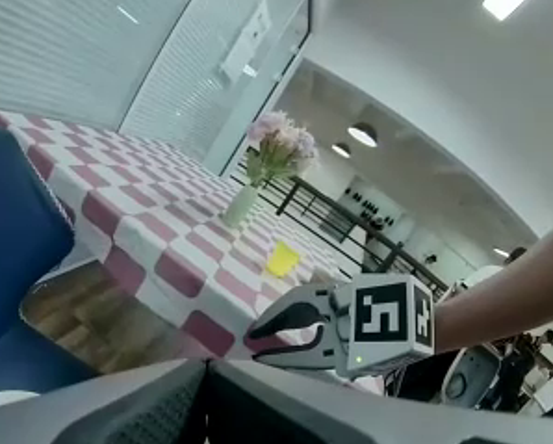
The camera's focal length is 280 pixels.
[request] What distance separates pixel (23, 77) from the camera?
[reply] Around 47.3 cm.
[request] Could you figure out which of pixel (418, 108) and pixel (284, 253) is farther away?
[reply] Pixel (418, 108).
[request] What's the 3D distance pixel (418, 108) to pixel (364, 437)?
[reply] Around 368.0 cm.
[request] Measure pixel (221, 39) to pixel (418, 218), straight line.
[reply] Around 391.2 cm.
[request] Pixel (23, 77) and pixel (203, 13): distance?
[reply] Around 82.6 cm.
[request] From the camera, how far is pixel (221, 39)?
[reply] Around 129.1 cm.
